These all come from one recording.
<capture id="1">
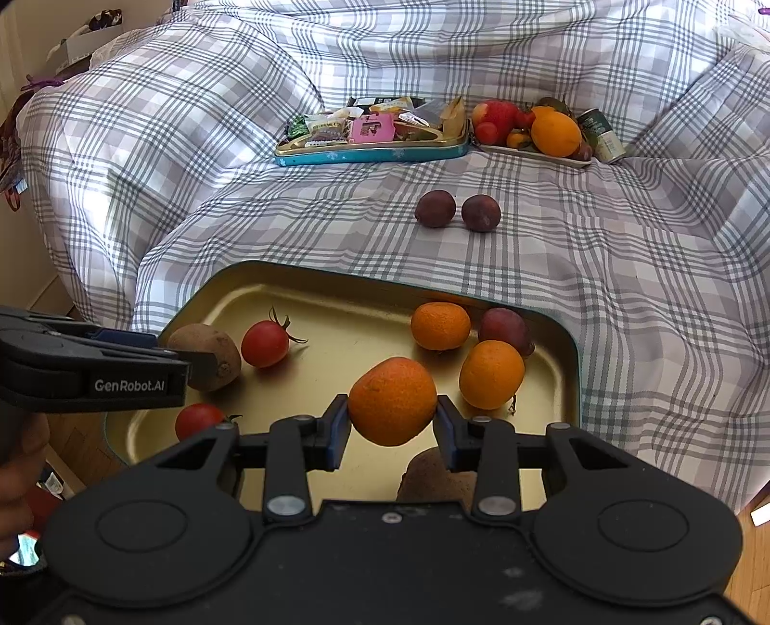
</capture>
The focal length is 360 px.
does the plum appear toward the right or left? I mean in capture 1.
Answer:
right
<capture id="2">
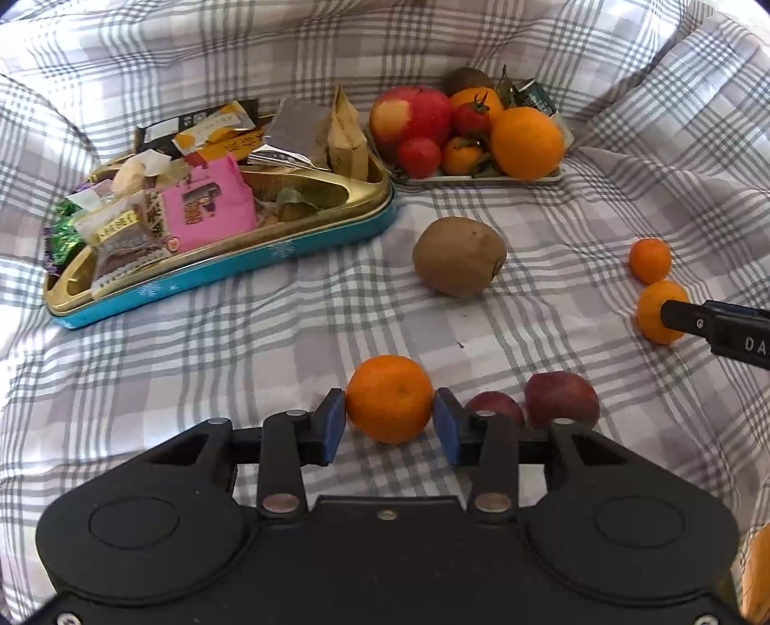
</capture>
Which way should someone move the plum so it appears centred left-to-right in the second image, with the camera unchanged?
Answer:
left
